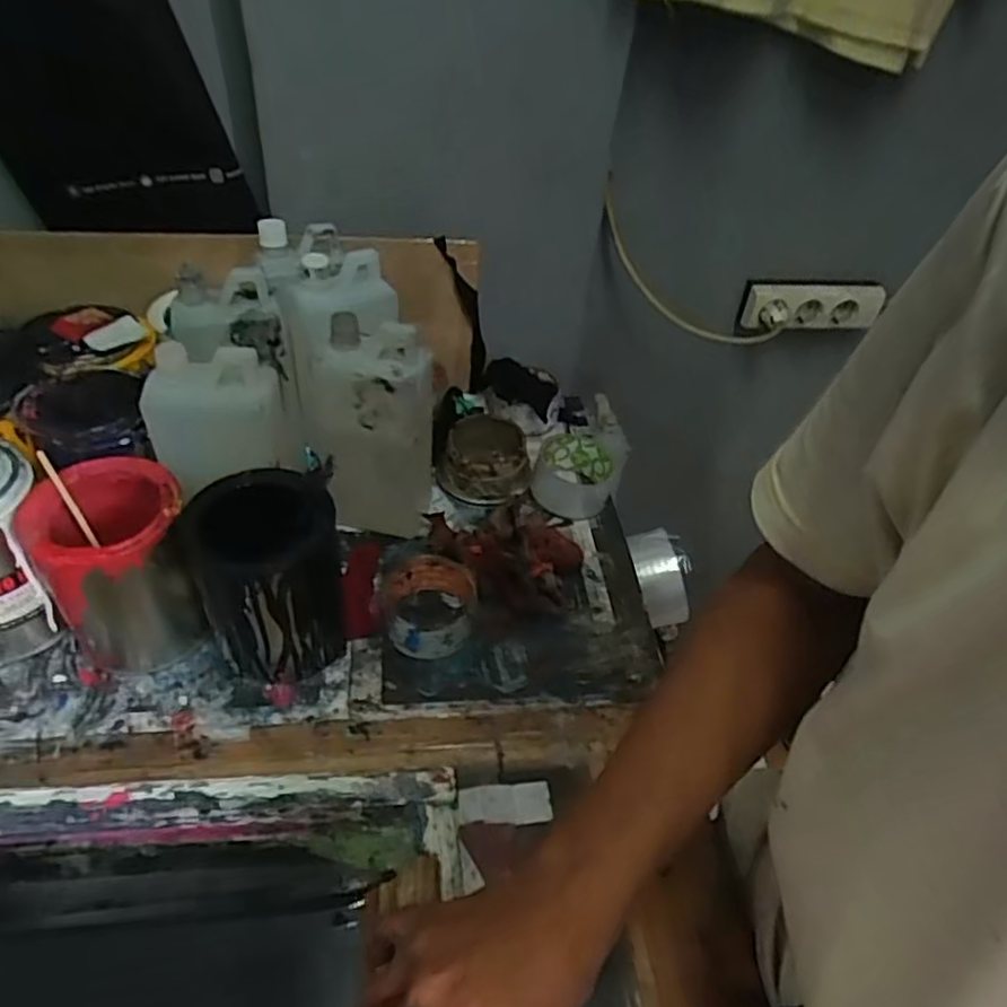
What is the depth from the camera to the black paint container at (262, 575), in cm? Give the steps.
Opposite edges: (260, 468), (260, 682)
Physical span across the line of sight ~ 17.5 cm
Apparent span = 682 - 468 = 214 px
Focal length ~ 720 px
Depth = focal length * physical span / apparent span = 720 * 17.5 / 214 = 58.9 cm
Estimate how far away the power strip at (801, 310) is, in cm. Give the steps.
Opposite edges: (739, 307), (883, 307)
Physical span across the line of sight ~ 20.3 cm
Apparent span = 883 - 739 = 144 px
Depth = focal length * physical span / apparent span = 720 * 20.3 / 144 = 101.5 cm
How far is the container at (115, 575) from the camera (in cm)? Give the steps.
Opposite edges: (73, 465), (172, 662)
Physical span across the line of sight ~ 17.9 cm
Apparent span = sqrt((172 - 73)**2 + (662 - 465)**2) = 220 px
Depth = focal length * physical span / apparent span = 720 * 17.9 / 220 = 58.6 cm
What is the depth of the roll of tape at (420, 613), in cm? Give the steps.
Opposite edges: (426, 553), (426, 660)
Physical span across the line of sight ~ 9.6 cm
Apparent span = 660 - 553 = 107 px
Depth = focal length * physical span / apparent span = 720 * 9.6 / 107 = 64.6 cm
